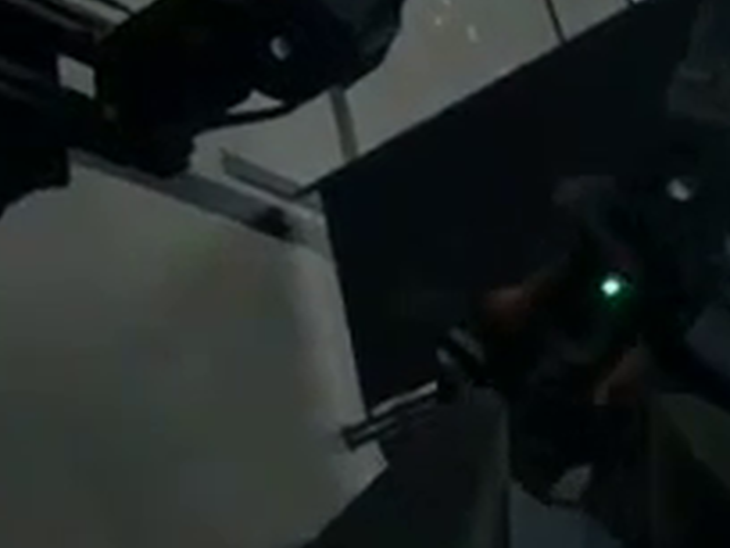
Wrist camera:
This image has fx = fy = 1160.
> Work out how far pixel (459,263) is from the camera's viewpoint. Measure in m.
approx. 2.188 m
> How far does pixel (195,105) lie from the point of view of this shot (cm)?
approx. 61.1 cm
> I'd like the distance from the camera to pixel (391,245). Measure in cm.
approx. 231.2 cm
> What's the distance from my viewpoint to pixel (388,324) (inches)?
approx. 89.1 in
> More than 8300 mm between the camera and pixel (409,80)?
no
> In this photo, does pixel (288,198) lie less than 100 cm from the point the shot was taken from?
no
